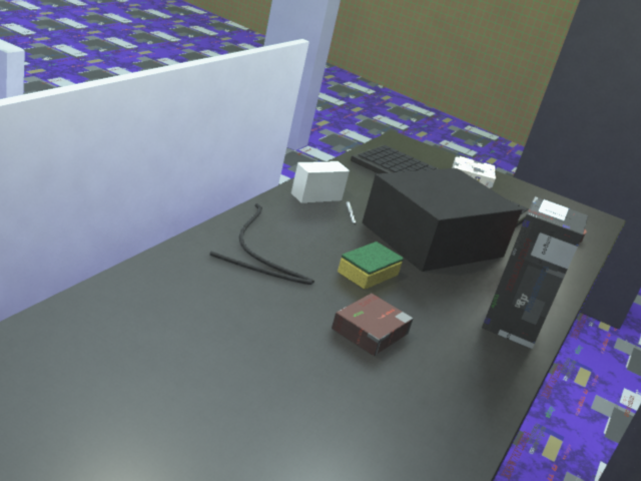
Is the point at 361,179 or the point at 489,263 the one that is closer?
the point at 489,263

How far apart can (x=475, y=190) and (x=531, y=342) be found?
1.062 ft

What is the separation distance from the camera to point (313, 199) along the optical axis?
1.324 meters

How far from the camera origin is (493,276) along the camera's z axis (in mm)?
1231

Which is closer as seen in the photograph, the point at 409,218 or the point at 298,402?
the point at 298,402

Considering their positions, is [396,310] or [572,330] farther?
[572,330]

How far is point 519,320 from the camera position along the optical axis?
1052 millimetres

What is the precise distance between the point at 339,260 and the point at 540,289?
0.306 meters

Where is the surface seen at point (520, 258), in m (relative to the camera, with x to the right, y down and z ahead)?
(0.271, 0.024, 1.019)

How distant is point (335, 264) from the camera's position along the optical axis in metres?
1.148

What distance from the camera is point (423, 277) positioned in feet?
3.854

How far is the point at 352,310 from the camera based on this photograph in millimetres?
992

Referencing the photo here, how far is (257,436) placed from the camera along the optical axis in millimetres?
785

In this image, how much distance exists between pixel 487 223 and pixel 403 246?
0.142 m

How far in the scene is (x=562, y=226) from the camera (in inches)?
38.63

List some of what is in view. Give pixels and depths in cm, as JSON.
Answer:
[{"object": "box", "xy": [476, 170], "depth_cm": 157.0}, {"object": "block", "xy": [319, 181], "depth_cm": 131.0}]

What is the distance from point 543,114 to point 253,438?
1.889 meters

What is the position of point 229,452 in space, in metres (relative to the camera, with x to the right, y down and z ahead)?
(-0.093, 0.217, 0.756)
